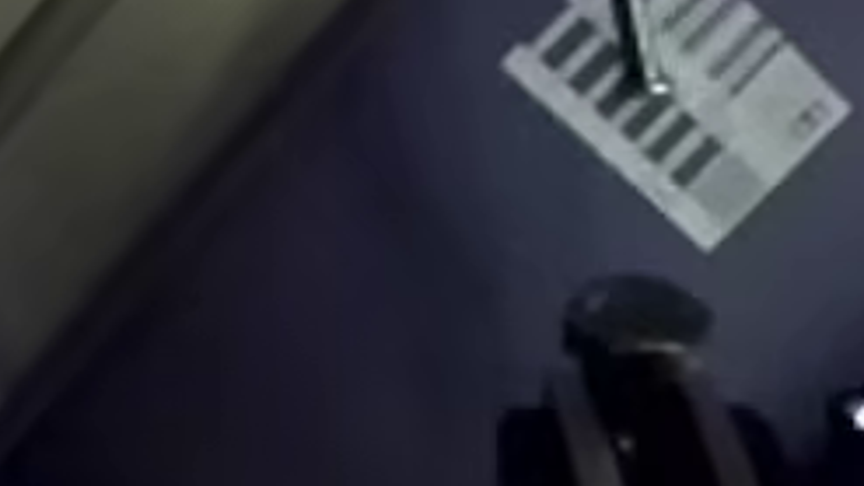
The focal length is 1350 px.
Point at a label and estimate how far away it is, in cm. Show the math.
Location: (704, 145)
Edges: (602, 158), (753, 7)
Size in the image = √((753 − 602)² + (158 − 7)²) = 214 px
Real size ≈ 3.6 cm
Depth = focal length × real size ÷ size in the image = 1350 × 3.6 ÷ 214 = 22.7 cm
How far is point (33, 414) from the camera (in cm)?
21.6
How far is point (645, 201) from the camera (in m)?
0.23
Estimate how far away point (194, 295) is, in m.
0.23
